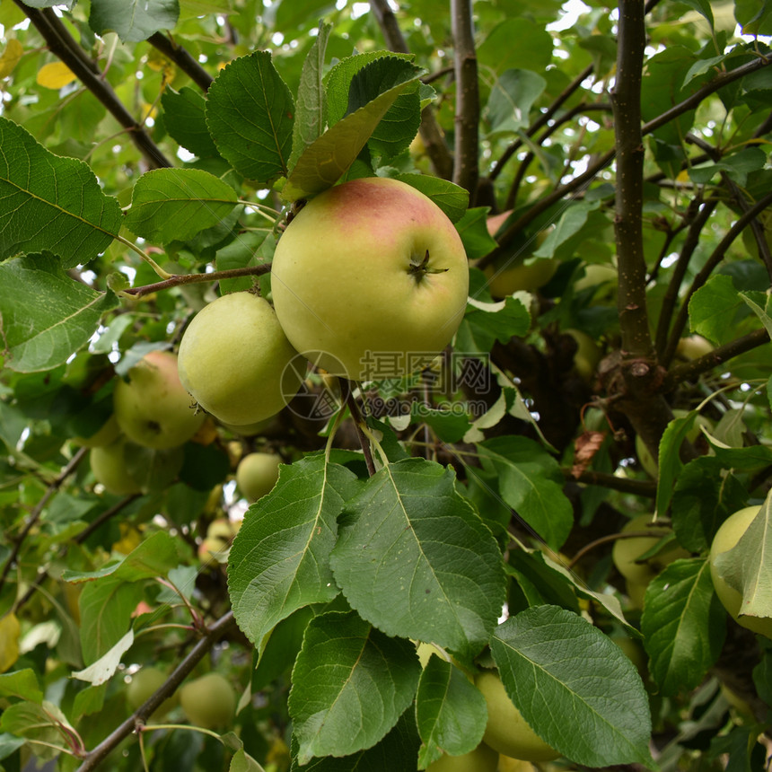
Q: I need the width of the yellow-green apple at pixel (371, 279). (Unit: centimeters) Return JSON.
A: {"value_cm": 7.3}
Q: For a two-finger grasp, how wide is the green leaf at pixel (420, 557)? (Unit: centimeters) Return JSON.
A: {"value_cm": 5.5}
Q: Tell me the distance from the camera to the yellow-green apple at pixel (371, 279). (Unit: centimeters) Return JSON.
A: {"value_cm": 34.0}
